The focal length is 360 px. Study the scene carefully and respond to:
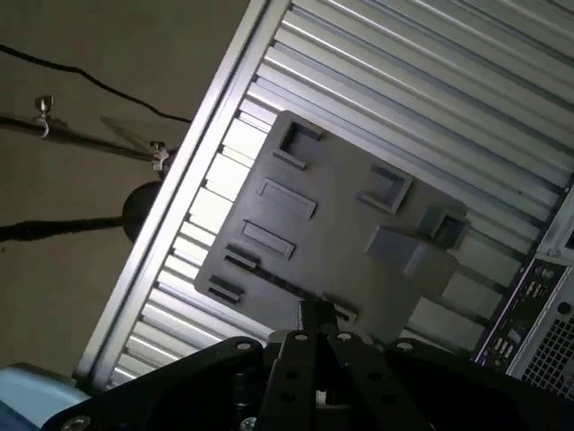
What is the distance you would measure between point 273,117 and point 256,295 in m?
0.183

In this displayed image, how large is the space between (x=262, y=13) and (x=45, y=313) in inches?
49.75

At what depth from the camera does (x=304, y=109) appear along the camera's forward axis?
360mm

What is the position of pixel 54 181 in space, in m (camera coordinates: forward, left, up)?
(1.157, 0.770, 0.124)

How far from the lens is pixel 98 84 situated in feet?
3.745

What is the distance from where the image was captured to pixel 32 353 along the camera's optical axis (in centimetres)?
119.4

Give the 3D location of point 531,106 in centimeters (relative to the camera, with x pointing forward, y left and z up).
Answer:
(35.7, -24.8, 11.5)

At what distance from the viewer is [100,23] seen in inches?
44.39

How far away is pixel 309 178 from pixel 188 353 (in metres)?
0.224

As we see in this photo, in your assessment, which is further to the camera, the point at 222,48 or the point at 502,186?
the point at 222,48

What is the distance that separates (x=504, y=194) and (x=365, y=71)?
192mm

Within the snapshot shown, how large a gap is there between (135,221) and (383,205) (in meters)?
0.910

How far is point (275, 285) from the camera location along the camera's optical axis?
36.3 cm

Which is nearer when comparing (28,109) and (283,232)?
(283,232)

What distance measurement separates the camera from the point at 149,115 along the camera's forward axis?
1.142m

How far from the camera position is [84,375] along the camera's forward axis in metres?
0.376

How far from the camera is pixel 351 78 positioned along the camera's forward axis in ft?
1.174

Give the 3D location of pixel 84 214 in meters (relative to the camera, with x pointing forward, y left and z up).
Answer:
(1.166, 0.672, 0.017)

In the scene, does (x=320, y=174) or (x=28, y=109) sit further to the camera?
(x=28, y=109)

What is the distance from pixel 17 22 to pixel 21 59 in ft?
0.379

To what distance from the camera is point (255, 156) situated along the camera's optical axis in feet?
1.191
